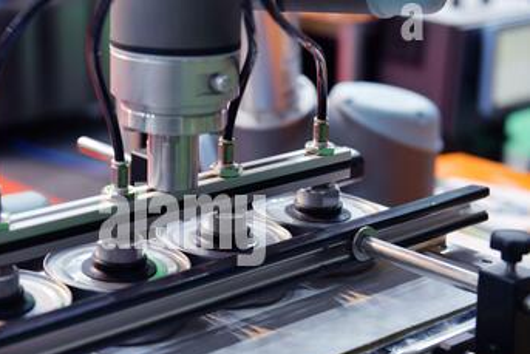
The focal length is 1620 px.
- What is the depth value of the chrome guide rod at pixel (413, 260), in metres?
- 0.905 m
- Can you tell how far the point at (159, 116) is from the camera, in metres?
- 0.874 m
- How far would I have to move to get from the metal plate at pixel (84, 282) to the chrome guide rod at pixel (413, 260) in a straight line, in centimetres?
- 18.4 cm
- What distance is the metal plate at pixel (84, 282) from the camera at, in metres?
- 0.907 m
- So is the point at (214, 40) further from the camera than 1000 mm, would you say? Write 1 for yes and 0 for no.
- 0
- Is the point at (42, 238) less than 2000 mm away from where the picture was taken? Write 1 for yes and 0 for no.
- 1
